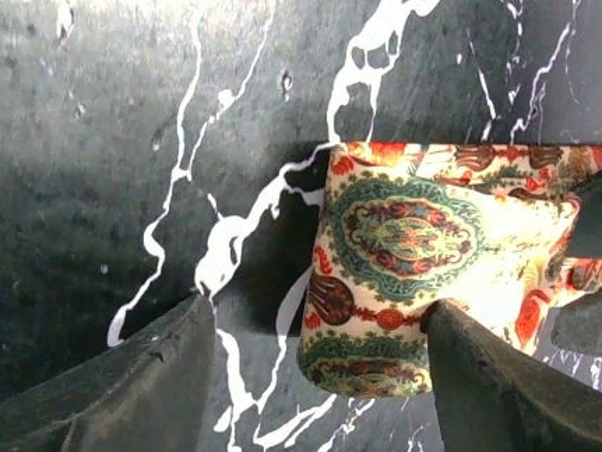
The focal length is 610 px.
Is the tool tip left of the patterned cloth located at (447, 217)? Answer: Yes
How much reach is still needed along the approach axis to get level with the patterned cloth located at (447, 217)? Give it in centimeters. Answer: Approx. 0.9 centimeters.
